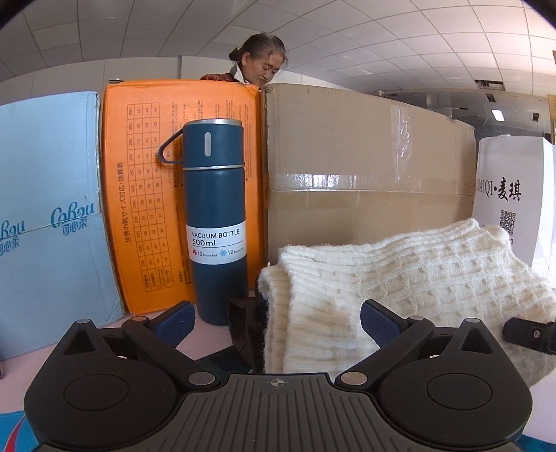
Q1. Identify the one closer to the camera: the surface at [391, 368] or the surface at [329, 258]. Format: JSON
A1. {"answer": "surface at [391, 368]"}

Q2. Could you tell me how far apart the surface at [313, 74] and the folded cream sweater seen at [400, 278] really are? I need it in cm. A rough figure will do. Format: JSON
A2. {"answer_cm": 511}

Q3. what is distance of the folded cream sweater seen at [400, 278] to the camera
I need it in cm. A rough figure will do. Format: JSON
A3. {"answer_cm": 19}

